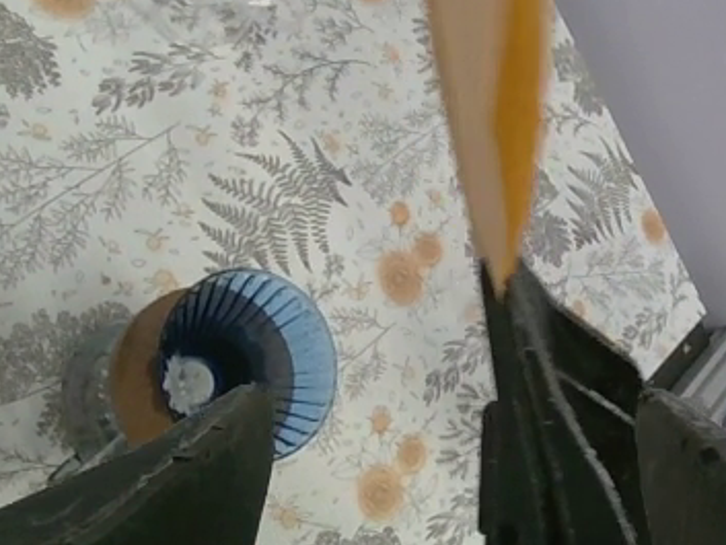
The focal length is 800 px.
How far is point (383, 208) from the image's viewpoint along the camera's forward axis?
66.8 cm

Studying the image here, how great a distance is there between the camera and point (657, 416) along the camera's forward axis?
0.125m

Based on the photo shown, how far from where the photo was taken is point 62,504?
0.297ft

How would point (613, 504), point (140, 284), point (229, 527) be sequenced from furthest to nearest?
point (140, 284), point (613, 504), point (229, 527)

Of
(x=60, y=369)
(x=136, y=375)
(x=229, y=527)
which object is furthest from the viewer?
(x=60, y=369)

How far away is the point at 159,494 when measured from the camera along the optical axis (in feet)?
0.310

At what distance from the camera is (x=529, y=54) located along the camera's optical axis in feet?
0.531

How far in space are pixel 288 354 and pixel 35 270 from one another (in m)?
0.178

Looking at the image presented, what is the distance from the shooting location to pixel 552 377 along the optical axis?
21.7cm

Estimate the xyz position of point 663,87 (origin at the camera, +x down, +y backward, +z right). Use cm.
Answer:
(-20.4, -85.4, 33.0)

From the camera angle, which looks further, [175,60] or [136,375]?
[175,60]

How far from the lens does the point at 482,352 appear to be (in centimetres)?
69.1

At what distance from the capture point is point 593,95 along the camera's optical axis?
0.866m

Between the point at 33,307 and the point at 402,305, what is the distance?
273 mm

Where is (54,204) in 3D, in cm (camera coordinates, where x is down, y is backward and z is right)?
(-4.2, -52.5, -19.0)

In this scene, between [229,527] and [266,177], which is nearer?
[229,527]

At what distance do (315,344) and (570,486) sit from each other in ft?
0.743

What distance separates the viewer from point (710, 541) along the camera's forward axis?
0.096 metres

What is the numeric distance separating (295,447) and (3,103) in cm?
29.2

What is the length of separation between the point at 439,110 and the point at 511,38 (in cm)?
57.9

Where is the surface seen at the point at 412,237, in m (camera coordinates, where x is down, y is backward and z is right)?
(-0.029, -0.678, 0.043)

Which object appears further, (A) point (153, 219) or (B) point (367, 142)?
(B) point (367, 142)

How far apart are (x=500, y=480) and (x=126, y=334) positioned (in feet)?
0.834
